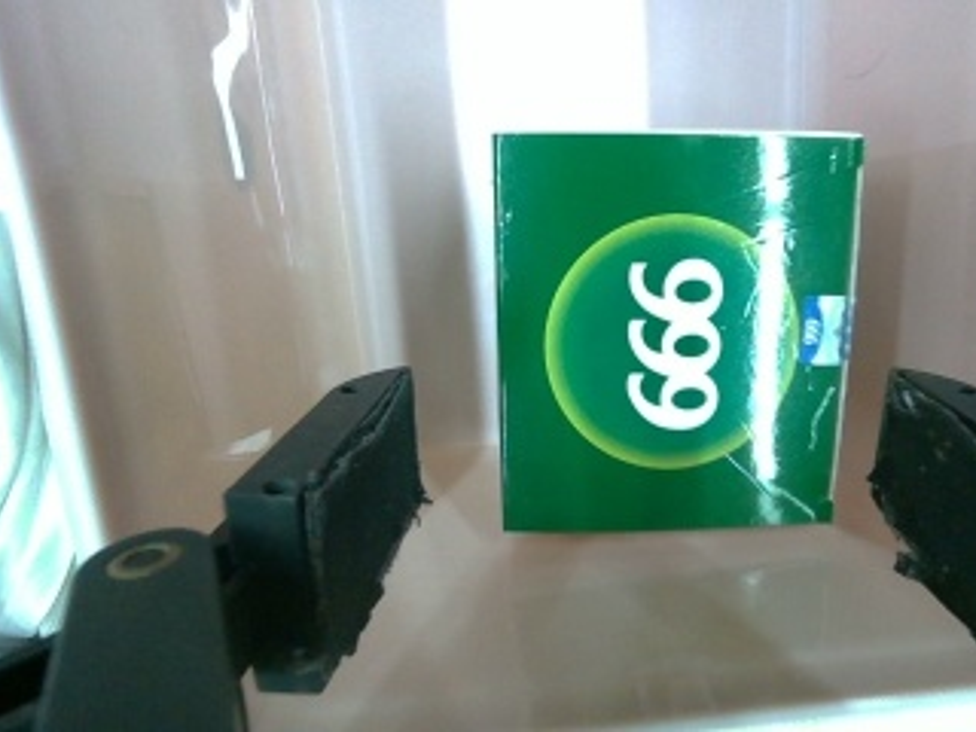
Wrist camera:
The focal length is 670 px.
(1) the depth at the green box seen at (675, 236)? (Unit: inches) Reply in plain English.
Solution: The green box seen at (675, 236) is at a depth of 5 in.
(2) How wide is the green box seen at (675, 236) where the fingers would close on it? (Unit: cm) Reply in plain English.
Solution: The width of the green box seen at (675, 236) is 7 cm.
